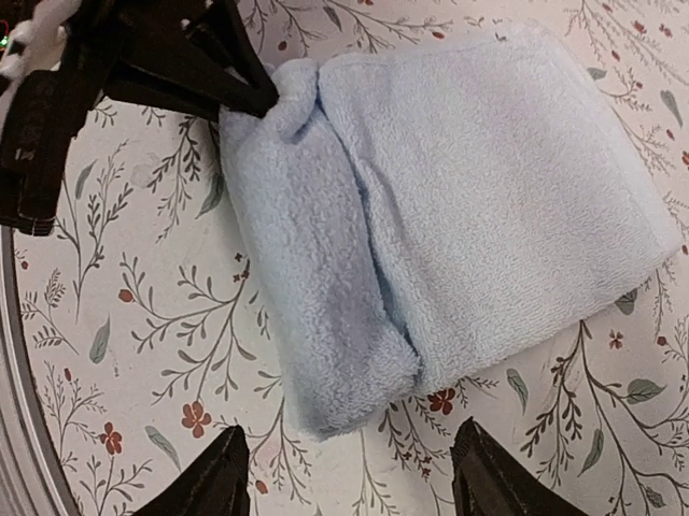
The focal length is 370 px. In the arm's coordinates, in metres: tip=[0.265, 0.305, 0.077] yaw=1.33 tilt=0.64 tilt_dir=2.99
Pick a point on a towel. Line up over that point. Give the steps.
Towel: pixel (448, 201)
Where the gripper would land: (355, 419)
Error right in the picture ≈ 0.043 m
Error up in the picture ≈ 0.089 m
Picture right, in the arm's axes = (cos(yaw), sin(yaw)) = (cos(1.33), sin(1.33)) = (0.238, 0.971)
Picture up, in the arm's axes = (-sin(yaw), cos(yaw)) = (-0.971, 0.238)
Move = error right * picture right + error up * picture up = 0.043 * (0.238, 0.971) + 0.089 * (-0.971, 0.238) = (-0.076, 0.063) m
Goal = tip + move = (0.265, 0.305) + (-0.076, 0.063) = (0.189, 0.368) m
Distance to move = sqrt((-0.076)^2 + 0.063^2) = 0.099 m
Lined up before moving (within 0.02 m)? 0.099 >= 0.02, so no
